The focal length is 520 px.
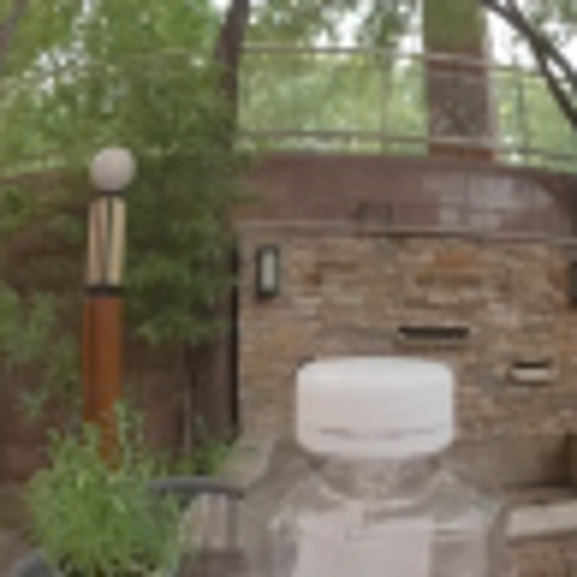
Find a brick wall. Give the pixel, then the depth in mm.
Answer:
(449, 288), 3295 mm

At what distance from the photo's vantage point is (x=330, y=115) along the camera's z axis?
3385 millimetres

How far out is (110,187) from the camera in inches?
102.43

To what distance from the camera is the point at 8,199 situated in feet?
9.43

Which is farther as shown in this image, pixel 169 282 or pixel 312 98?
pixel 312 98

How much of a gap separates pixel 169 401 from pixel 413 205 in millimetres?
2032

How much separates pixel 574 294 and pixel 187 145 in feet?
8.88

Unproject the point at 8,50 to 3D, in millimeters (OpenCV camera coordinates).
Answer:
(-2075, -1810, 3019)

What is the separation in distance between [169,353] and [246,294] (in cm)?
62.2

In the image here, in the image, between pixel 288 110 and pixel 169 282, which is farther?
pixel 288 110

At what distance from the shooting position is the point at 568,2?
10.343 ft

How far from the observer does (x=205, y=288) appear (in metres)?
2.96

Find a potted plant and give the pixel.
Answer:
(104,514)

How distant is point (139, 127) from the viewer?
9.614 feet

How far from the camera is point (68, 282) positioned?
2.81 m

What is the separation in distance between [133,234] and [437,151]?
6.735ft

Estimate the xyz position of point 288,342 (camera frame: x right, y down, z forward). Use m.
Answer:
(-0.003, 0.336, 3.310)

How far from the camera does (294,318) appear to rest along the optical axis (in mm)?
3330
